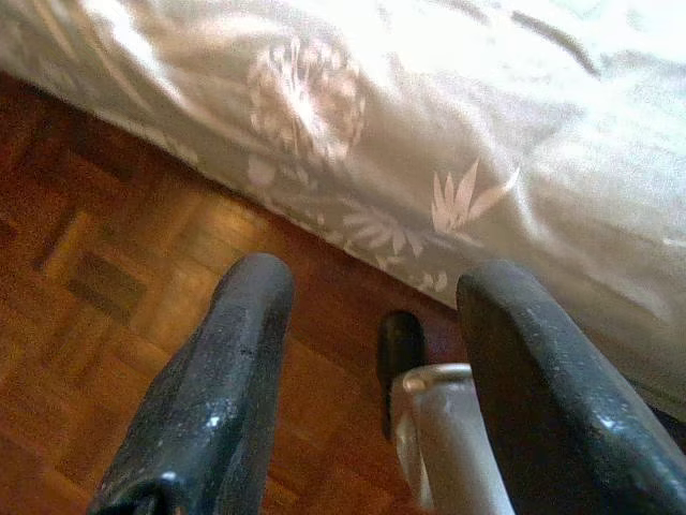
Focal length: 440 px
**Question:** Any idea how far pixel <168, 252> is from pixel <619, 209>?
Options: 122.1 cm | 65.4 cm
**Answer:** 65.4 cm

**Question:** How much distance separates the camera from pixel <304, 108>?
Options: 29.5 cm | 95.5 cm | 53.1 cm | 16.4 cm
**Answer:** 29.5 cm

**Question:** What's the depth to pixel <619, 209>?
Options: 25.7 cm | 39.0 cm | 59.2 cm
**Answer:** 25.7 cm

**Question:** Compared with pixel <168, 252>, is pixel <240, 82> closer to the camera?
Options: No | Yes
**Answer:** Yes

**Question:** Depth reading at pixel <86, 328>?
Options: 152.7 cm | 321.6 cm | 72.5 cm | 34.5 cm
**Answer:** 72.5 cm

